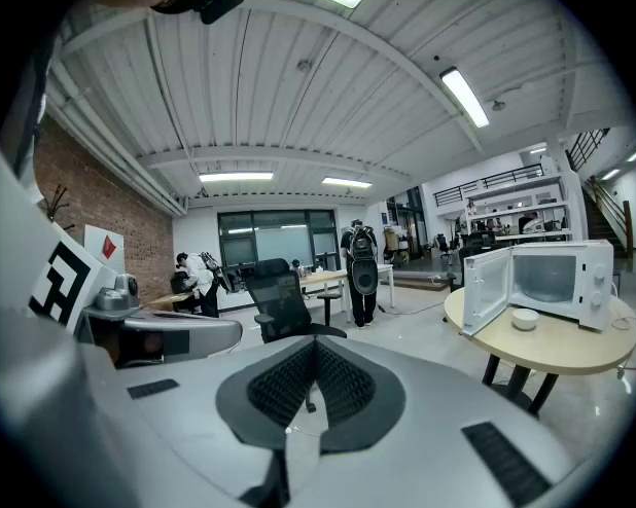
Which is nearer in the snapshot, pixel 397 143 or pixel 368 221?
pixel 397 143

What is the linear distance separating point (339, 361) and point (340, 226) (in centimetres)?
486.8

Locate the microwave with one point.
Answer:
(562, 282)

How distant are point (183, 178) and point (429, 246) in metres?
7.500

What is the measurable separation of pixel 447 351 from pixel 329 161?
3225 mm

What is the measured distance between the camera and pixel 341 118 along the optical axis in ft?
5.800

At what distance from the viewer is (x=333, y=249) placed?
5.027m

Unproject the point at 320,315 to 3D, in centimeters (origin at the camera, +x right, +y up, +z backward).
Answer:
(4.7, -110.1, -269.0)

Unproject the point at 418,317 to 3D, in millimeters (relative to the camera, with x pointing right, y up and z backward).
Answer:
(1518, -948, -2027)

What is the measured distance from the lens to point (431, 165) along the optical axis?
2.997m

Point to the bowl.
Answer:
(525,319)

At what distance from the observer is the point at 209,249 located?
3.296 metres

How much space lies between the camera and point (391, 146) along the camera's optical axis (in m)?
2.428

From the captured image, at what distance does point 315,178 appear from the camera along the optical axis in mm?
3468

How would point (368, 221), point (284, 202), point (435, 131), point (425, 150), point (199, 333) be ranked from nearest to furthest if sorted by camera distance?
point (199, 333) → point (435, 131) → point (425, 150) → point (284, 202) → point (368, 221)

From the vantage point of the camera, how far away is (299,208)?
448.3 centimetres

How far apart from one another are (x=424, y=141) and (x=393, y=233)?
10.332 feet

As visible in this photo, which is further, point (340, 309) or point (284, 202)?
point (284, 202)

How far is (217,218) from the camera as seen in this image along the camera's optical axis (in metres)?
3.503
